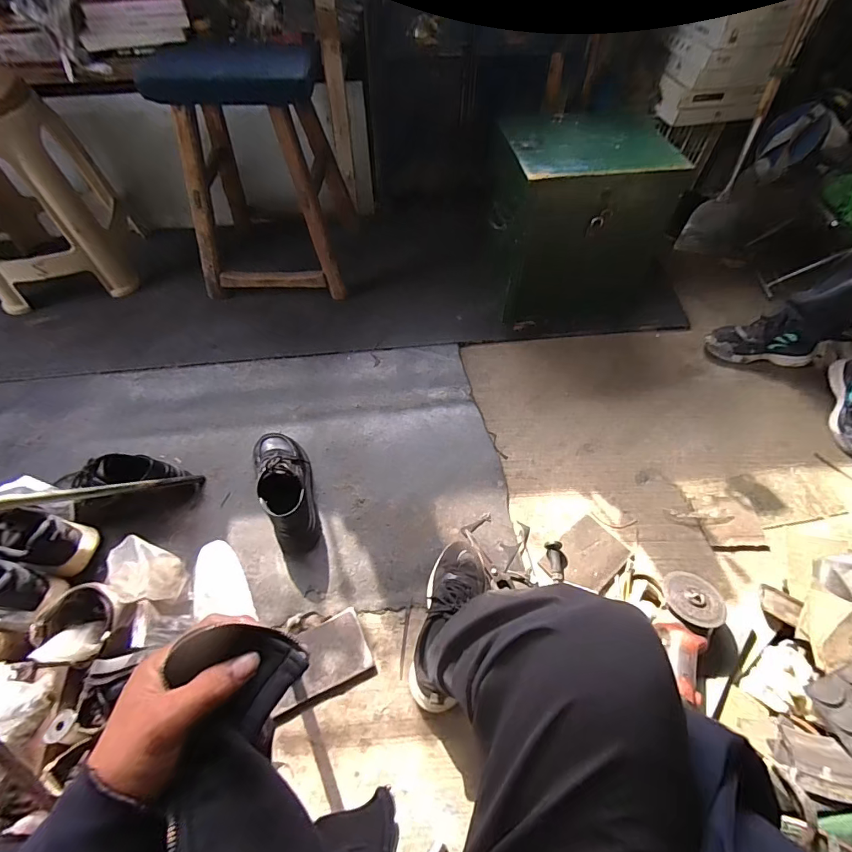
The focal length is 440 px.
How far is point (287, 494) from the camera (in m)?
0.733
